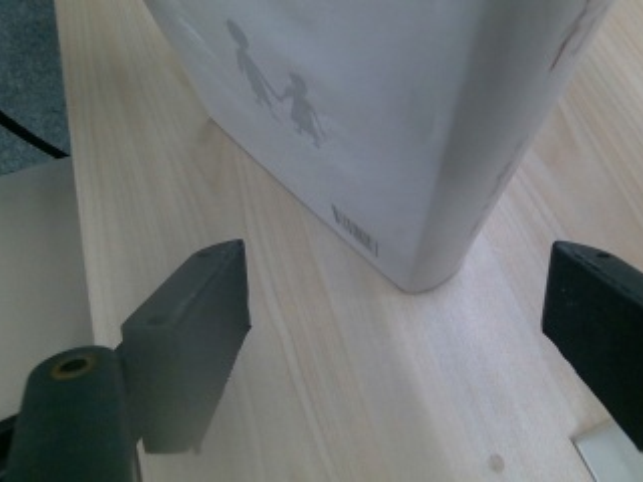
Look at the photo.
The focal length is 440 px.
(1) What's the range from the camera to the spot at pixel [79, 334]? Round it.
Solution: That's 32 cm.
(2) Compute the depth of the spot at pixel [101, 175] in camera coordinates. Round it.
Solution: It's roughly 24 cm from the lens.
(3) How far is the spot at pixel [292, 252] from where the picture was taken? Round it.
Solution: 21 cm or so.
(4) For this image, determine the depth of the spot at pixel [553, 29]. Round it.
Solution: About 8 cm from the camera.
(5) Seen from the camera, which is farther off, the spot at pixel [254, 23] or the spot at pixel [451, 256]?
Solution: The spot at pixel [451, 256] is deeper.
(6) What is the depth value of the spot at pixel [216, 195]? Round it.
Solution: The camera is 23 cm from the spot at pixel [216, 195].
